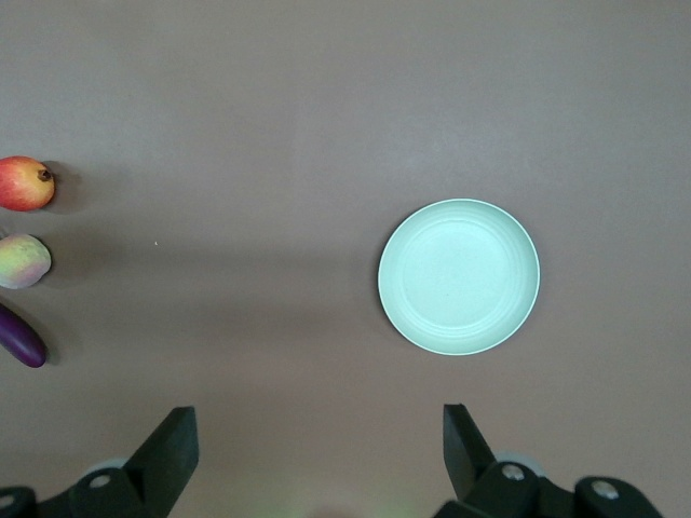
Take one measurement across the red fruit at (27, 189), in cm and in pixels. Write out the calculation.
Physical size ≈ 7.4 cm
Endpoints: (27, 157), (27, 209)
Size in the image = 209 − 157 = 52 px
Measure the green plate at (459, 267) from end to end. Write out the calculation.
Physical size ≈ 22.9 cm
Endpoints: (378, 276), (539, 276)
Size in the image = 539 − 378 = 161 px
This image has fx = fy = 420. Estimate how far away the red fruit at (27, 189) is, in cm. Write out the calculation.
Distance from the camera = focal length × physical size / size in the image = 420 × 7.4 / 52 = 59.8 cm
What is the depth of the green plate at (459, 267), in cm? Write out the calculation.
Distance from the camera = focal length × physical size / size in the image = 420 × 22.9 / 161 = 59.7 cm
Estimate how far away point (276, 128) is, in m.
0.59
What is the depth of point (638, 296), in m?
0.60
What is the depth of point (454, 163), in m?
0.59
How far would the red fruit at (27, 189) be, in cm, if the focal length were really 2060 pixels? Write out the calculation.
Distance from the camera = focal length × physical size / size in the image = 2060 × 7.4 / 52 = 293.2 cm
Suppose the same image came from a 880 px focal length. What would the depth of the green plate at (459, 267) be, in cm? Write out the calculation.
Distance from the camera = focal length × physical size / size in the image = 880 × 22.9 / 161 = 125.2 cm
